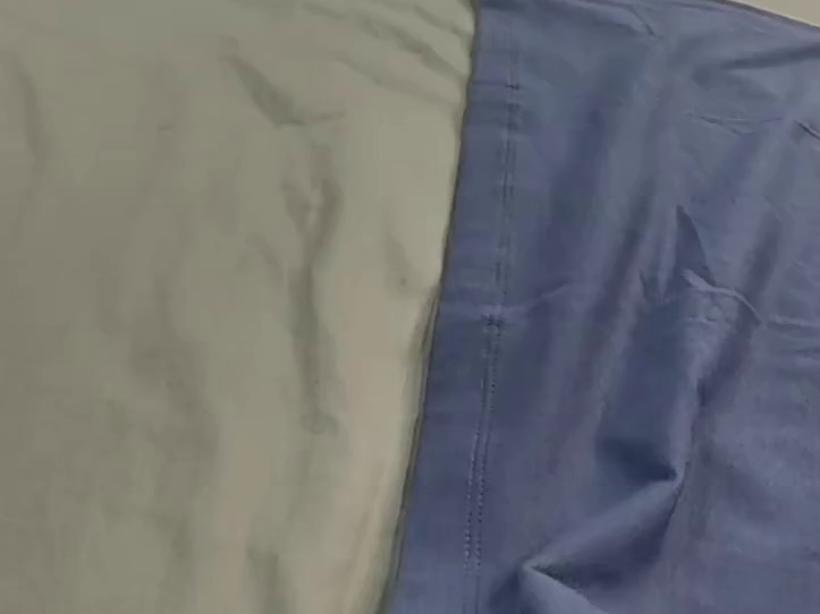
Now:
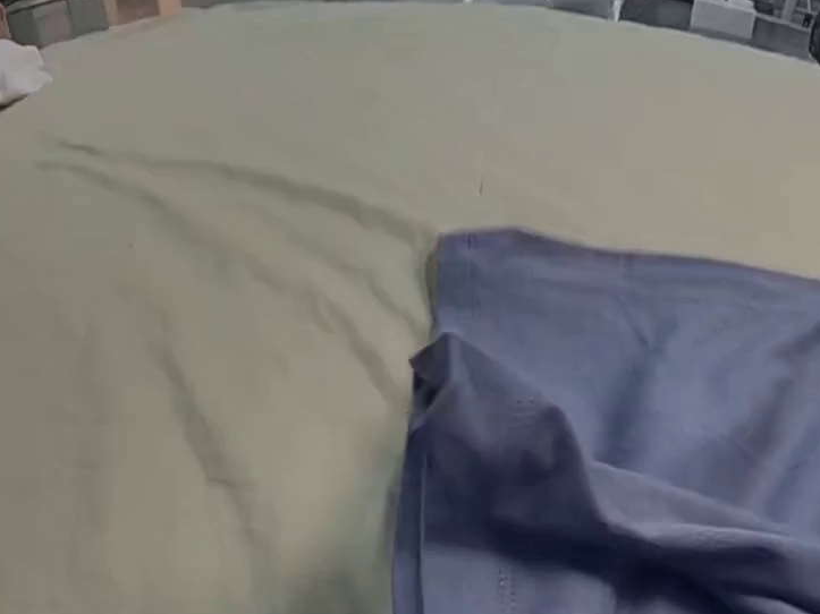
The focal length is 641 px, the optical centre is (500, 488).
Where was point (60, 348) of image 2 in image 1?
[133, 72]
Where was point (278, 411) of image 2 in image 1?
[341, 85]
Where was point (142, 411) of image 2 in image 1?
[215, 94]
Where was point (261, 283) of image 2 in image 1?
[319, 17]
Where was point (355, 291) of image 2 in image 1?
[406, 17]
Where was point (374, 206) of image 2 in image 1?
out of view
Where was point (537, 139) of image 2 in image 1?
out of view
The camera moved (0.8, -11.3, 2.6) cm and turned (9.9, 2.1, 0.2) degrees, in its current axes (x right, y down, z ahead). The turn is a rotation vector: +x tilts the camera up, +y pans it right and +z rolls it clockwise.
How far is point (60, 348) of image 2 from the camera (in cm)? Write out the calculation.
Same point in image 1: (133, 72)
Lens distortion: too large to triangulate
Depth ≈ 27.6 cm
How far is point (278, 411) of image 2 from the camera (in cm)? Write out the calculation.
Same point in image 1: (341, 85)
Lens distortion: too large to triangulate
Depth ≈ 26.3 cm
